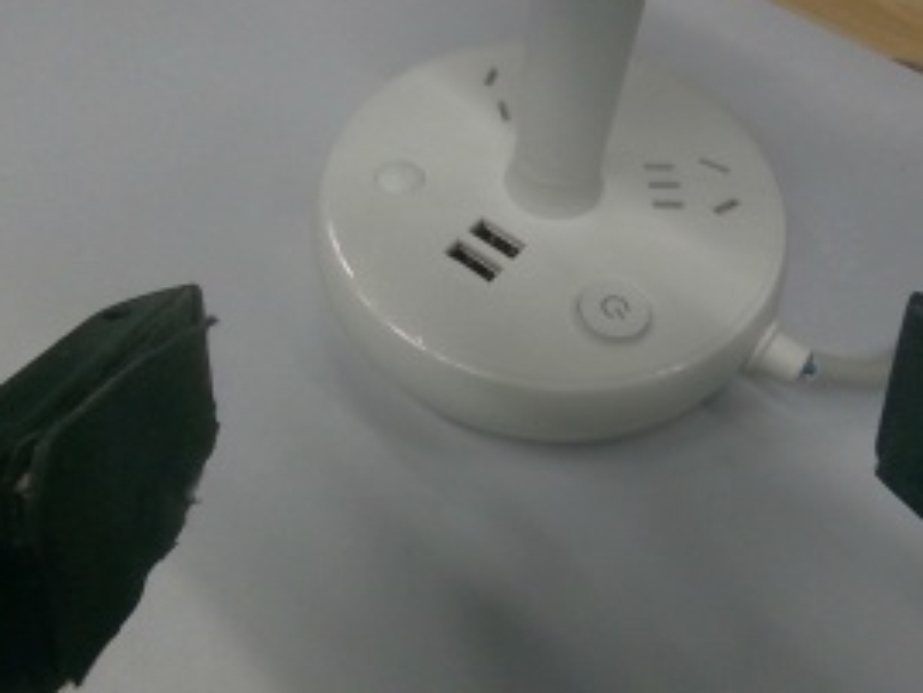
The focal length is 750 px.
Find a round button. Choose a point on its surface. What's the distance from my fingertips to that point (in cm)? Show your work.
Where the fingertips would meet: at (527, 338), depth ≈ 11.2 cm
Round button: at (612, 307), depth ≈ 16.3 cm
Ahead = object depth - fingertip depth = 16.3 - 11.2 = 5.1 cm
Right of the fingertips ≈ 2.3 cm
Down from the fingertips ≈ -0.3 cm
Distance = sqrt(ahead^2 + right^2 + down^2) = sqrt(5.1^2 + 2.3^2 + (-0.3)^2) = 5.6 cm
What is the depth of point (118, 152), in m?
0.226
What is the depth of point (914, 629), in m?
0.154
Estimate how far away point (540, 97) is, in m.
0.155
